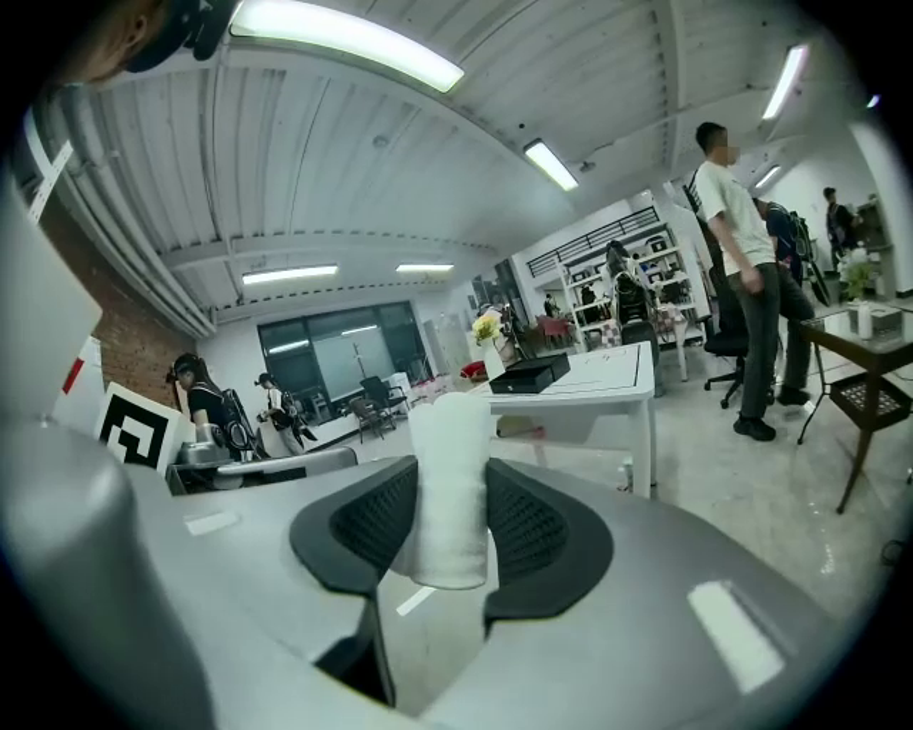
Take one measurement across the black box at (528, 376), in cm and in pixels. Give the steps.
Real size ≈ 32.4 cm
Opposite edges: (491, 383), (569, 370)
Size in the image = sqrt((569 - 491)^2 + (383 - 370)^2) = 79 px
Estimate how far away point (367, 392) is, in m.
3.662
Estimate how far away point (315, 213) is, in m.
1.879
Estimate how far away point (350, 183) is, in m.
1.688
